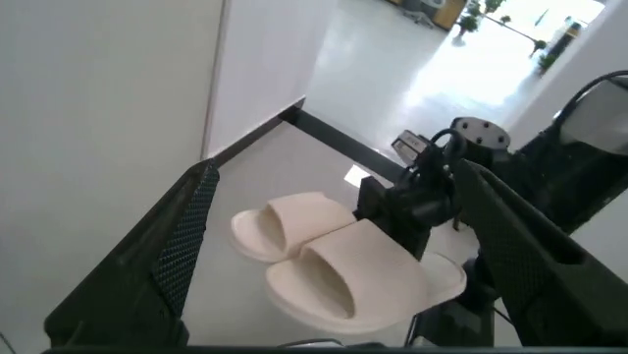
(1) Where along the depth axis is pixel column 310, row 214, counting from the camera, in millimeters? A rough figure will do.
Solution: 342 millimeters
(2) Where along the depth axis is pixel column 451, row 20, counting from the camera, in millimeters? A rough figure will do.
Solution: 4251 millimeters
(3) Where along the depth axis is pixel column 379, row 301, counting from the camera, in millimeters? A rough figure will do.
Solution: 278 millimeters
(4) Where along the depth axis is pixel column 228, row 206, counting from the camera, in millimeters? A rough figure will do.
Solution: 1118 millimeters
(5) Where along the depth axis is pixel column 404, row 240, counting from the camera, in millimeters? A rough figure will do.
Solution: 332 millimeters
